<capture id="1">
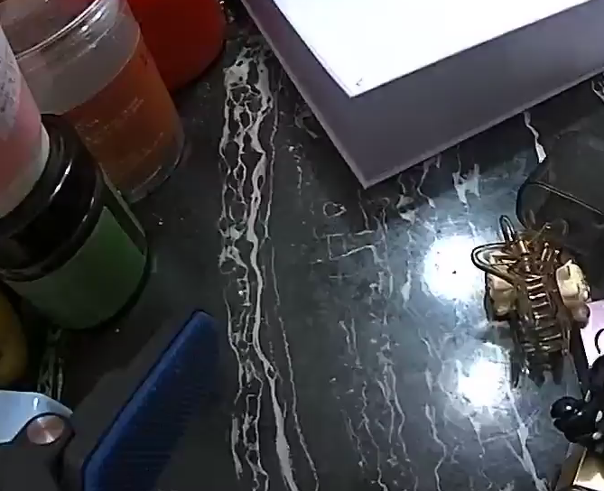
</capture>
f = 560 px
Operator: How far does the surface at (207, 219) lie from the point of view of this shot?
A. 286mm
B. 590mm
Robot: A. 286mm
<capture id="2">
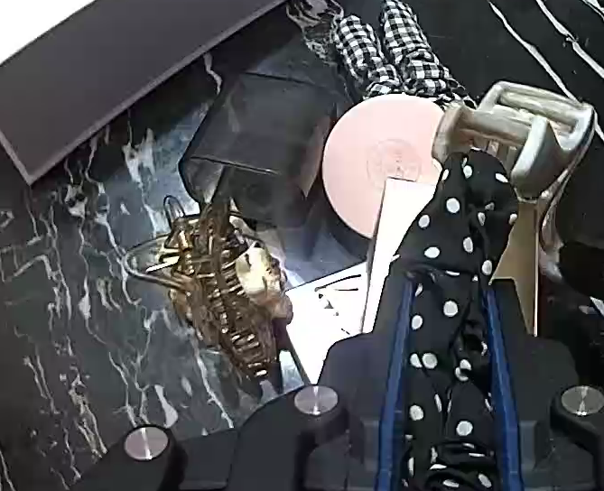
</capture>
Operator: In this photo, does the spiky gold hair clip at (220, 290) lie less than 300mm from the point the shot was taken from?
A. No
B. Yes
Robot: B. Yes
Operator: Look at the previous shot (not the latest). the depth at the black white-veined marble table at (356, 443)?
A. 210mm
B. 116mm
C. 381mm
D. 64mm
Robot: A. 210mm
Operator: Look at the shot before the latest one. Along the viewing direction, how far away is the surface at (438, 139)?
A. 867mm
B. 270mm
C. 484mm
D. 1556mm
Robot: B. 270mm
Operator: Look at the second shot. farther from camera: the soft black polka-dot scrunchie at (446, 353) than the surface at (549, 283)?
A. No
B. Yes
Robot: A. No
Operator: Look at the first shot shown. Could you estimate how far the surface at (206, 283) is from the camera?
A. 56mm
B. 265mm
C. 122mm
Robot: B. 265mm
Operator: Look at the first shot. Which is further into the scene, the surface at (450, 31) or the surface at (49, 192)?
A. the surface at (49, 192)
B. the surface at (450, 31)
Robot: B. the surface at (450, 31)
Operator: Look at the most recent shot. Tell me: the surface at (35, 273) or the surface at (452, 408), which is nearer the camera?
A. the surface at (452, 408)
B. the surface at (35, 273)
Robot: A. the surface at (452, 408)
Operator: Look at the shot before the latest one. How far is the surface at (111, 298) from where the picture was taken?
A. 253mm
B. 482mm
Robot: A. 253mm
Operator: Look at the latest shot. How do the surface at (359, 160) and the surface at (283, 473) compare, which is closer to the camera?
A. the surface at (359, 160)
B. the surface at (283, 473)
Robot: B. the surface at (283, 473)
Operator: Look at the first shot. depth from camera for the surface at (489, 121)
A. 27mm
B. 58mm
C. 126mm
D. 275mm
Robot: D. 275mm
